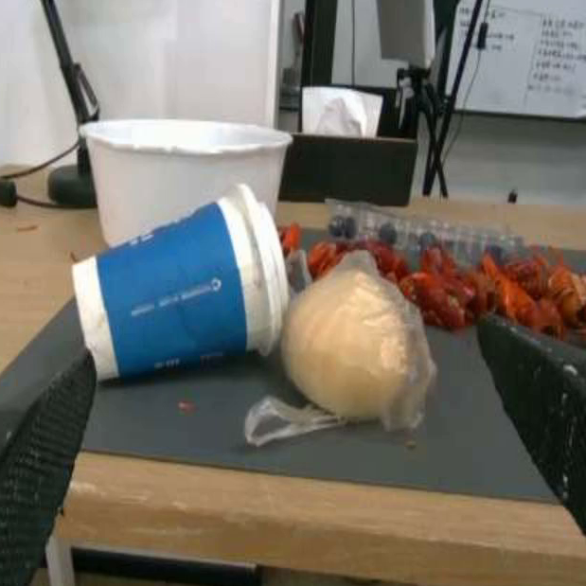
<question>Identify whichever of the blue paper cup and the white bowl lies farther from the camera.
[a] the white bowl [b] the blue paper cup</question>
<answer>[a]</answer>
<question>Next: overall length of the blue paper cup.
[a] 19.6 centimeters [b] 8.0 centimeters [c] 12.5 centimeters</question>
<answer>[c]</answer>
